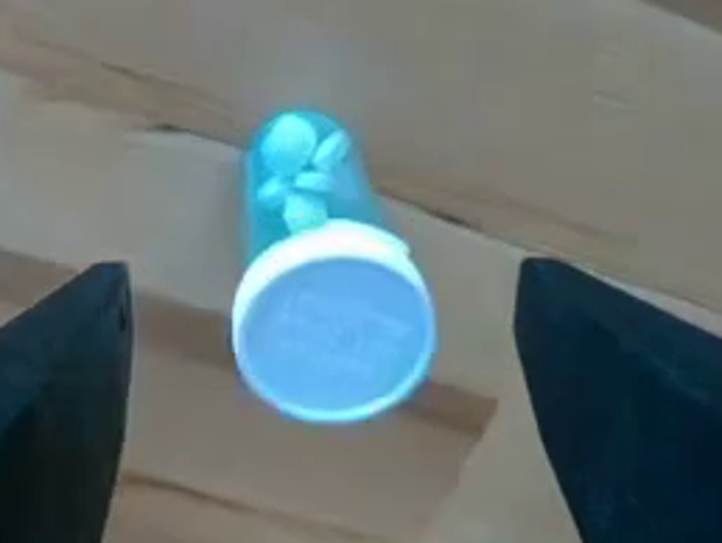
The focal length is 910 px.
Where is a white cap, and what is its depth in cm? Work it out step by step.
Pixel: (356, 306)
Opposite edges: (233, 321), (435, 321)
Span in the image = 435 - 233 = 202 px
True span ≈ 2.6 cm
Distance = focal length · true span / span in the image = 910 · 2.6 / 202 = 11.7 cm
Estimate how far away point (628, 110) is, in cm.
18.1
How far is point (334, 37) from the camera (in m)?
0.17
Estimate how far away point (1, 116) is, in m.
0.18
